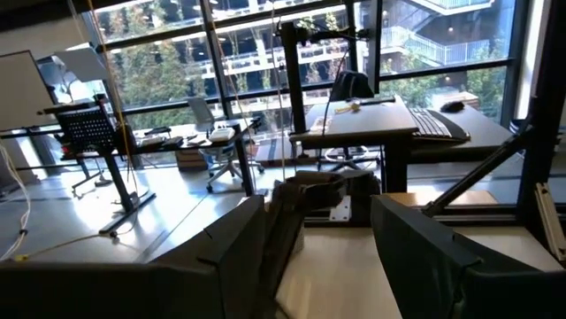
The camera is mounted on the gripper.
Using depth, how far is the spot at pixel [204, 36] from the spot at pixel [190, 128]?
5.0 feet.
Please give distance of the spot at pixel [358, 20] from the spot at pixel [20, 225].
14.4 feet.
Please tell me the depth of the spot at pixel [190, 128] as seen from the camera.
8.4 feet.
